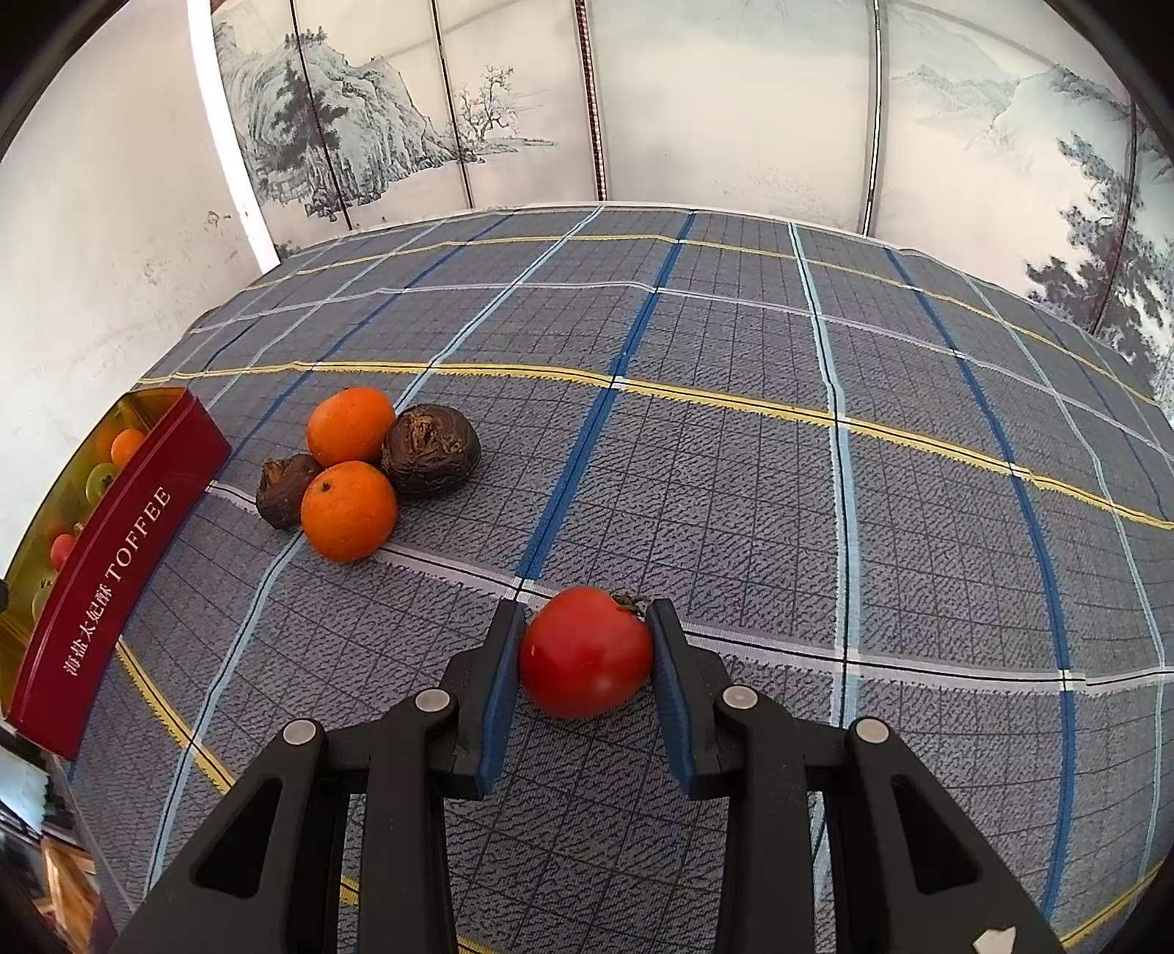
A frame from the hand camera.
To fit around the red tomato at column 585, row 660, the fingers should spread 30 millimetres.
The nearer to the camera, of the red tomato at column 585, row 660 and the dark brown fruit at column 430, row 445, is the red tomato.
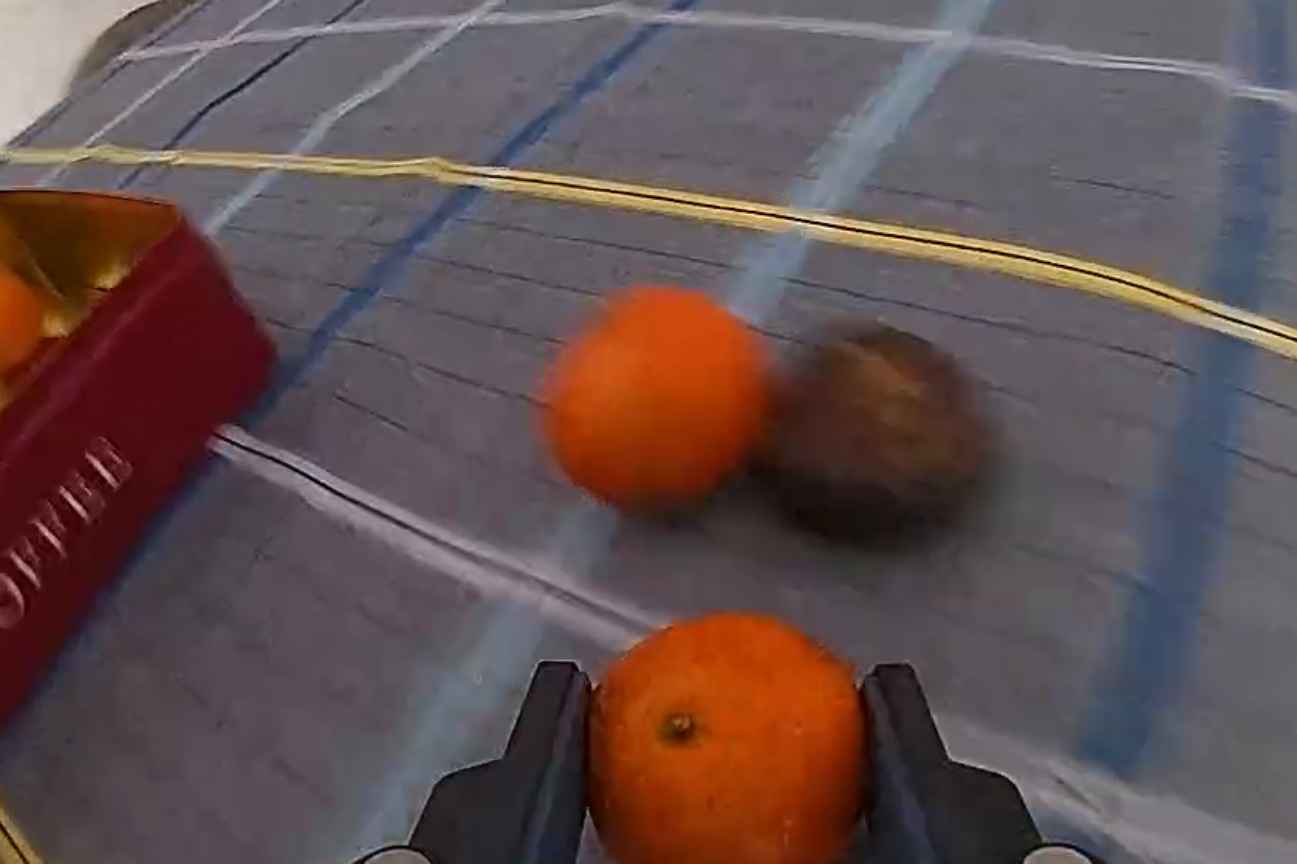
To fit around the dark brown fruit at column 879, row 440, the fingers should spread 36 millimetres.
